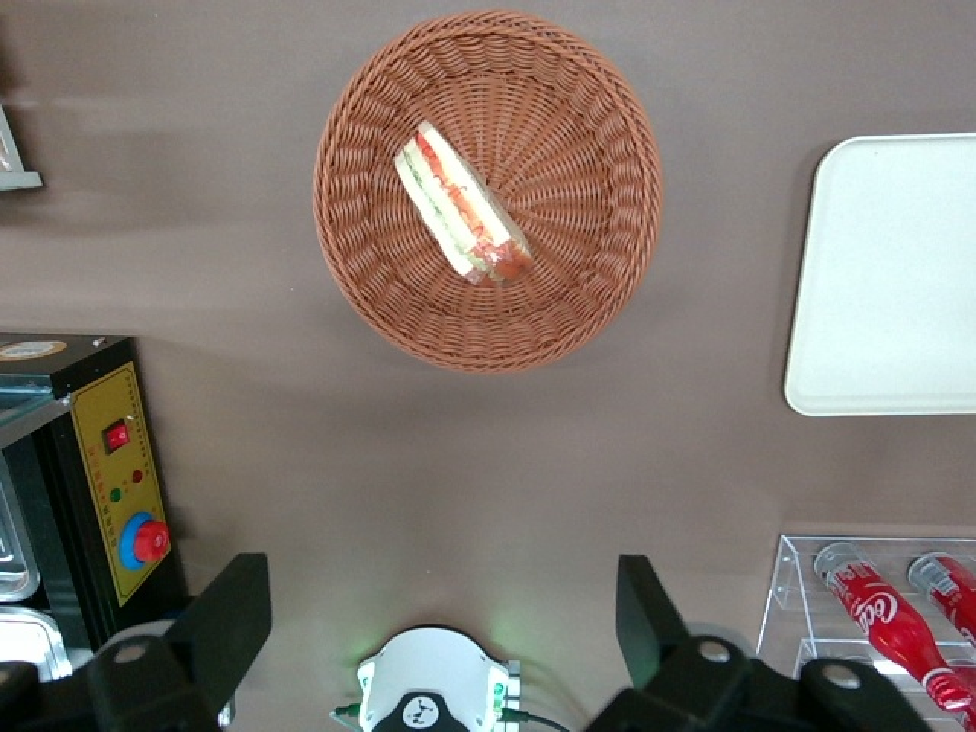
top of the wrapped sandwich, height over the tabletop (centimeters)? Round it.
It reaches 13 cm.

